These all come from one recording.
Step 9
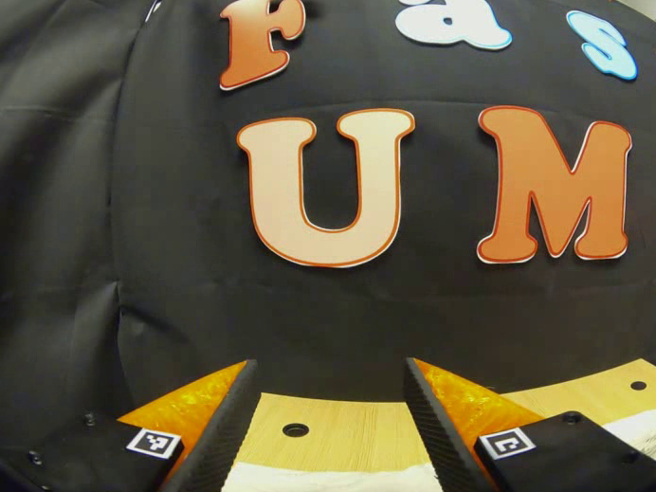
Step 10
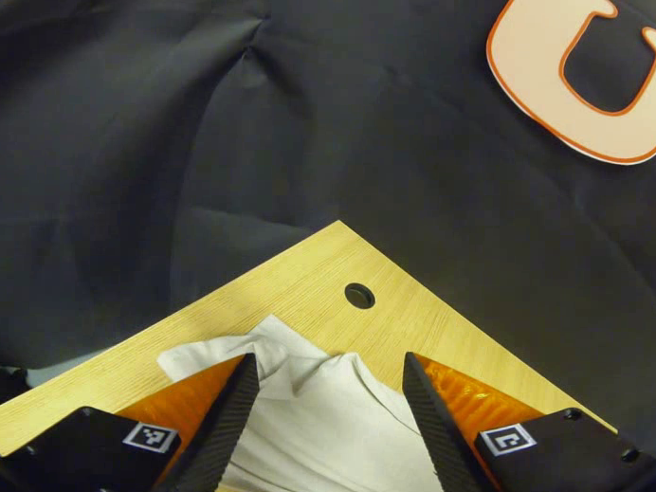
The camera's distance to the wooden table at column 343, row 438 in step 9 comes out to 0.53 meters.
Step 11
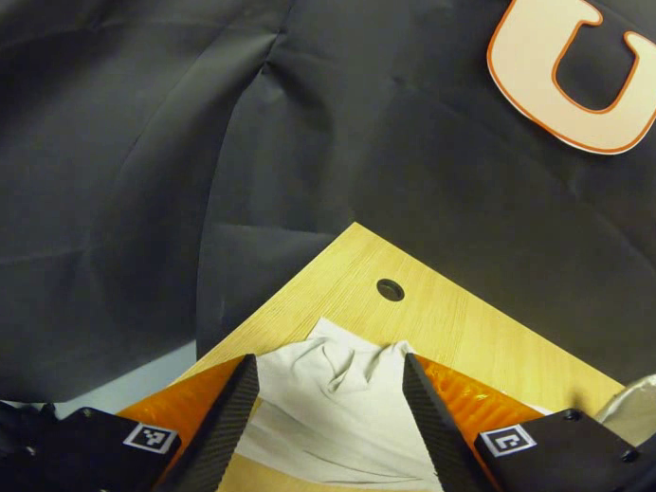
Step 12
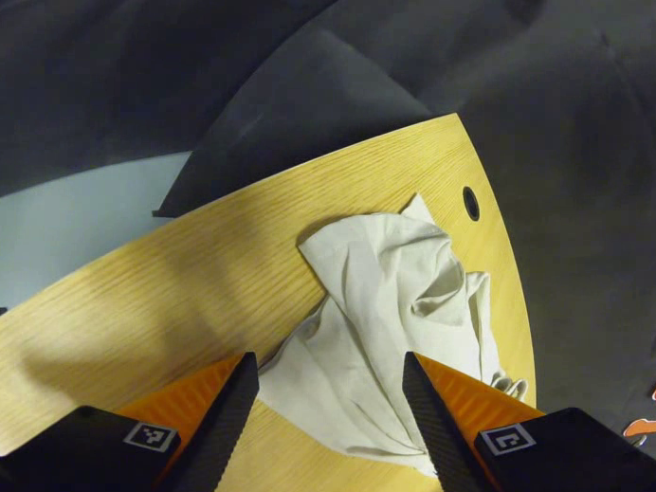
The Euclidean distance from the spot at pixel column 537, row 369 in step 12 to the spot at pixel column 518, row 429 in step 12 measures 0.45 meters.
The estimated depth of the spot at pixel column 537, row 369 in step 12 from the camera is 0.37 meters.
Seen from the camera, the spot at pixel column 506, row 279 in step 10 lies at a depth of 0.39 meters.
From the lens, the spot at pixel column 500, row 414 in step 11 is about 0.08 meters away.
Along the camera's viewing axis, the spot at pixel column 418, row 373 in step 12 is 0.12 meters out.
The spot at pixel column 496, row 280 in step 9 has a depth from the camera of 0.55 meters.
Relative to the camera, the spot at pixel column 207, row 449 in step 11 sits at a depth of 0.07 meters.
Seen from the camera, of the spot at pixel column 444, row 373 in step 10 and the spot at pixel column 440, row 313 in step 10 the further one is the spot at pixel column 440, row 313 in step 10.
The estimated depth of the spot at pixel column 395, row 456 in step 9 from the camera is 0.46 meters.
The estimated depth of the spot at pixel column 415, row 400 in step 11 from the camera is 0.12 meters.
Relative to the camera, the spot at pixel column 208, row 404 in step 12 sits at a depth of 0.09 meters.
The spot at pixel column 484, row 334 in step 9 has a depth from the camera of 0.57 meters.
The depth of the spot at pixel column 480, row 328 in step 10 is 0.46 meters.
